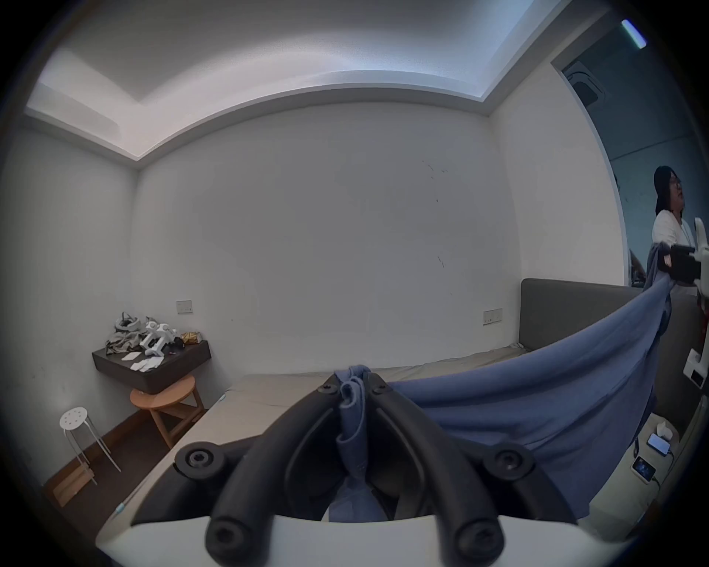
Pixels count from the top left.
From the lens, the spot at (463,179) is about 118.7 centimeters away.
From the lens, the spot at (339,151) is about 116.8 centimeters away.
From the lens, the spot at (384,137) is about 116.3 centimeters away.
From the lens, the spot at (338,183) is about 118.3 centimeters away.
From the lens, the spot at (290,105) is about 108.3 centimeters away.
